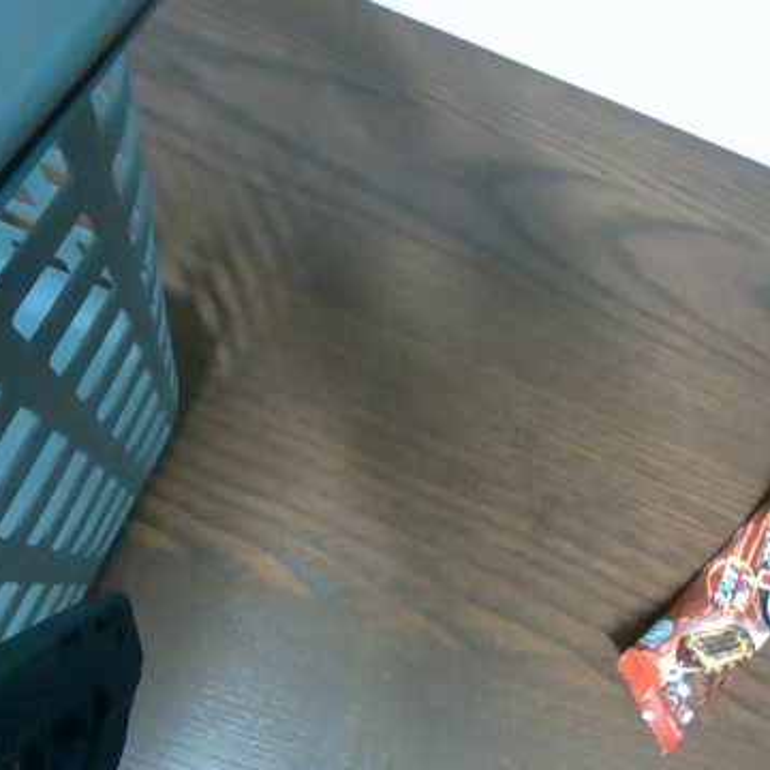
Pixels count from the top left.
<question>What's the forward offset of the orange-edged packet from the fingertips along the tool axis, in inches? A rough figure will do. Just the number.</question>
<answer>8</answer>
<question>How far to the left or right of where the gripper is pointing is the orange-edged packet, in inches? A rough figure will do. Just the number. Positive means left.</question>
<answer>-5</answer>
